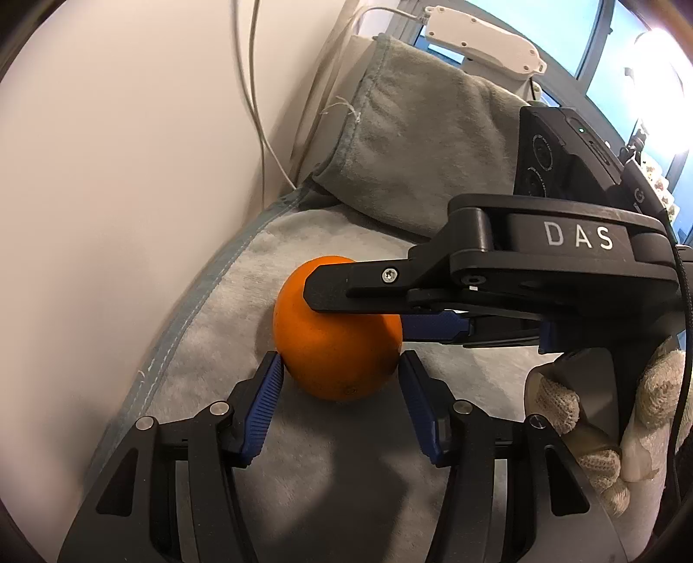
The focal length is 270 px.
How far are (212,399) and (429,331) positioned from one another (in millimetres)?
127

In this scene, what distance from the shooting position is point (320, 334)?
107mm

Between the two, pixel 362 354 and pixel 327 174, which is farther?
pixel 327 174

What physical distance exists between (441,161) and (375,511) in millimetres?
273

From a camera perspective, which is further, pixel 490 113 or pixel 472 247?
pixel 490 113

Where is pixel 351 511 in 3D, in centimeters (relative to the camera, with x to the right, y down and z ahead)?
(0.5, 10.6, 9.3)

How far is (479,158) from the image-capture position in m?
0.213

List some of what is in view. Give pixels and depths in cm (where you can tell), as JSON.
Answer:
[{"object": "grey plush cloth", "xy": [346, 454], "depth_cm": 11.5}, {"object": "white tabletop", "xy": [108, 195]}, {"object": "folded grey cloth", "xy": [425, 143], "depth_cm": 21.3}]

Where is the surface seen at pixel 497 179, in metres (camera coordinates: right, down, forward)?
(0.157, -0.109, 0.219)

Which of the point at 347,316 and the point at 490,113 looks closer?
the point at 347,316

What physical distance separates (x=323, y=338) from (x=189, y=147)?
107 millimetres

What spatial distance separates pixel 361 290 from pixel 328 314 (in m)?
0.022

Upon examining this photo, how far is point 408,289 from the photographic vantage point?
0.085 m

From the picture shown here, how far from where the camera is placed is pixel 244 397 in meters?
0.084

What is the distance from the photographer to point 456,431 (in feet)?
0.222

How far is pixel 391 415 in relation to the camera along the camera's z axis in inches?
5.44

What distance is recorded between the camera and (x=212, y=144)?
0.379 ft

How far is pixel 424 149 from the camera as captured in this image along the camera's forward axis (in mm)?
215
